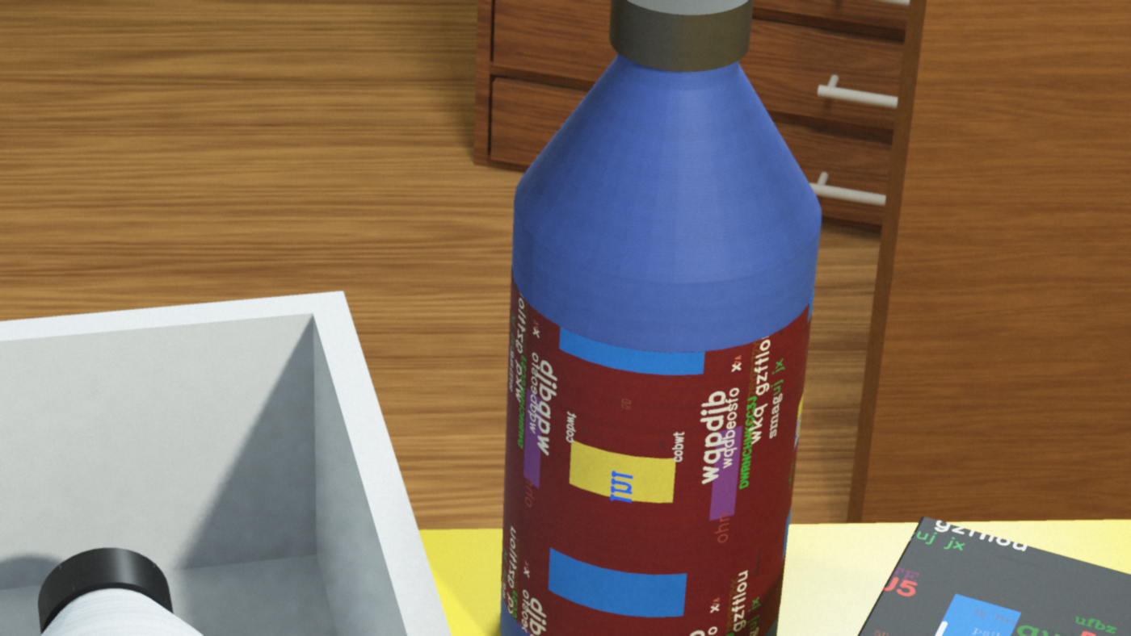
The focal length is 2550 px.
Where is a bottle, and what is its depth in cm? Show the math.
Location: (657, 345)
Endpoints: (509, 314), (810, 324)
Span in pixels = sqrt((810 - 509)^2 + (324 - 314)^2) = 301 px
Actual span: about 6.7 cm
Depth = focal length * actual span / span in pixels = 2550 * 6.7 / 301 = 56.8 cm
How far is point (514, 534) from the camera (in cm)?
59.5
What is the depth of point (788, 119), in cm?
249.1
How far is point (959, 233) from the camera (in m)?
1.838
